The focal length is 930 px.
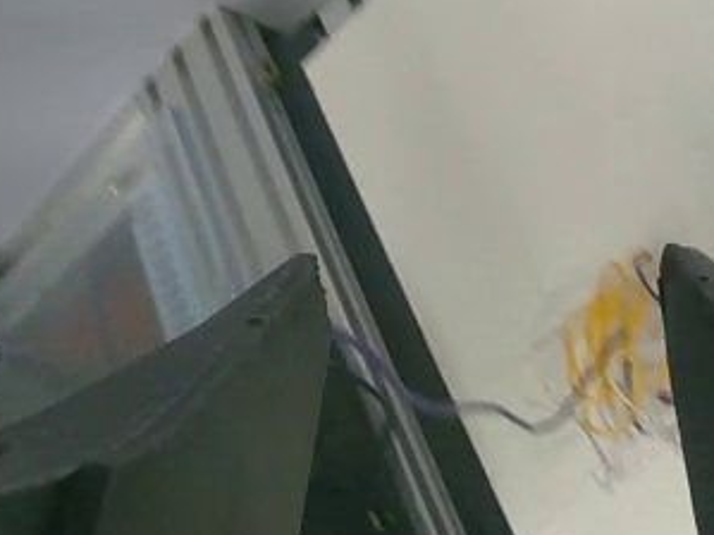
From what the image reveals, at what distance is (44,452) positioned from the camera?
8.1 cm

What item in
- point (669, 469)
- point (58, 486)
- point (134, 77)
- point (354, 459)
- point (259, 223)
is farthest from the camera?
point (134, 77)

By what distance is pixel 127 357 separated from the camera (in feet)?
1.971

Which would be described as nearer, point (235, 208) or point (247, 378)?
point (247, 378)

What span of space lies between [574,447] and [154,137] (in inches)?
13.36

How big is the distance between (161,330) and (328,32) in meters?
0.202

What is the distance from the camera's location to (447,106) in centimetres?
44.9

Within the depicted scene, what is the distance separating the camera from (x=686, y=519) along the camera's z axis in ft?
1.174

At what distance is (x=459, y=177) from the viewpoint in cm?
44.2

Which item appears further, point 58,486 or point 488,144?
point 488,144

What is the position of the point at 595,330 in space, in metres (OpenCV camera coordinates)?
(0.101, 0.027, 0.388)

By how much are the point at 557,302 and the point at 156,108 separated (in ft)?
1.031

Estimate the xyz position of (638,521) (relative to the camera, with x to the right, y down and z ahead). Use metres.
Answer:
(0.113, 0.102, 0.372)

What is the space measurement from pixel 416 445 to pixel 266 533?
0.340 metres

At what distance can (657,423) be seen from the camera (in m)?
0.367

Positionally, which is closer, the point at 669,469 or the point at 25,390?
the point at 669,469

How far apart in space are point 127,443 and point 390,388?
0.387m

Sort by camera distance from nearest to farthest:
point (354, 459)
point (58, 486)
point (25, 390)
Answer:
1. point (58, 486)
2. point (354, 459)
3. point (25, 390)

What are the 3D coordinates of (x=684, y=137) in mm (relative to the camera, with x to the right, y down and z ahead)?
(133, -53, 364)

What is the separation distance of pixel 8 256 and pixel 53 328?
0.079 m

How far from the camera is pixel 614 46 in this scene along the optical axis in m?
0.388

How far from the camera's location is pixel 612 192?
0.386 m

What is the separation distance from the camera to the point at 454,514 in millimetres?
437
